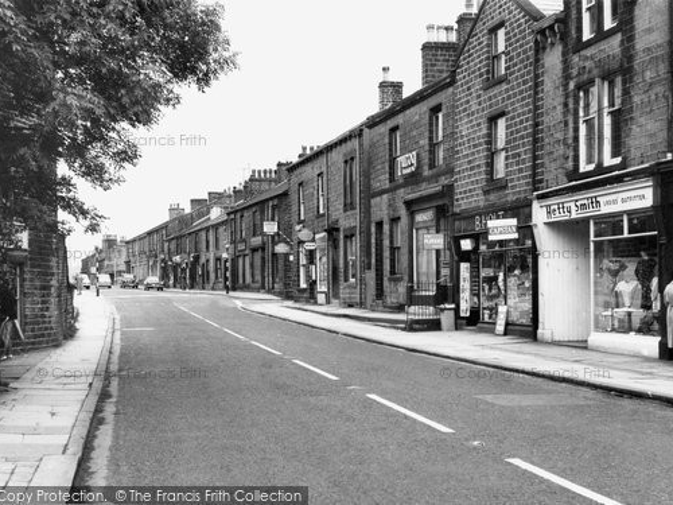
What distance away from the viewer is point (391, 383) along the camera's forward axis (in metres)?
12.7

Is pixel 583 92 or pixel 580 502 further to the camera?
pixel 583 92

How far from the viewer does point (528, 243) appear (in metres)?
20.4

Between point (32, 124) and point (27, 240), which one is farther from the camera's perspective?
point (27, 240)

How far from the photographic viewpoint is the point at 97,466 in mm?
7307

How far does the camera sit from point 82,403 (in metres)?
10.5

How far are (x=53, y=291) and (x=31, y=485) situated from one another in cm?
1401

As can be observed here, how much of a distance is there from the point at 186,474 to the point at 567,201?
1395 cm

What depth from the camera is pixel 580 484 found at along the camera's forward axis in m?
6.37

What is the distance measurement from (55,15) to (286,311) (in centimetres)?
2486

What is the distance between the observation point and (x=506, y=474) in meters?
6.70

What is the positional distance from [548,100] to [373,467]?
48.9ft

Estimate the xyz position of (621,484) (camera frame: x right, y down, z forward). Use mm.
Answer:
(2403, 1954, 6361)

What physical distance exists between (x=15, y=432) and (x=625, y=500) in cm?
638

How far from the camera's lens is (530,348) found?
60.6 ft

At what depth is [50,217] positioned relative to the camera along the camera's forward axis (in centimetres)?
1297

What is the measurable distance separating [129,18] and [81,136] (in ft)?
7.12

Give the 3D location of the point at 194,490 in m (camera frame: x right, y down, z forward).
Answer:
(-1.18, 1.98, 6.32)

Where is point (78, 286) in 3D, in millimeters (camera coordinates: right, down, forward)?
(-16651, 2174, 49150)

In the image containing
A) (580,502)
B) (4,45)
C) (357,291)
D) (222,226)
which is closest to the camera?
(580,502)

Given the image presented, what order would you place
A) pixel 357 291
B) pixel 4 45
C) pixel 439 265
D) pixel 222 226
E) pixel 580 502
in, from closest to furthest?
1. pixel 580 502
2. pixel 4 45
3. pixel 439 265
4. pixel 357 291
5. pixel 222 226

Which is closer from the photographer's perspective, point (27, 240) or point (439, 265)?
point (27, 240)

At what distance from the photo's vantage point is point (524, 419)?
946cm
